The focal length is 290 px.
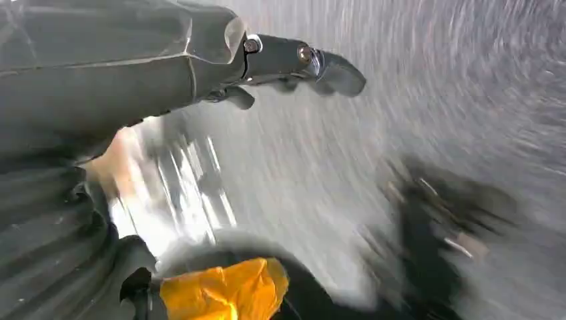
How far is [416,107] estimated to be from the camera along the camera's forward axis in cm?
55.4

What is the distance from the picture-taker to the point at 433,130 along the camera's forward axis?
0.544 m
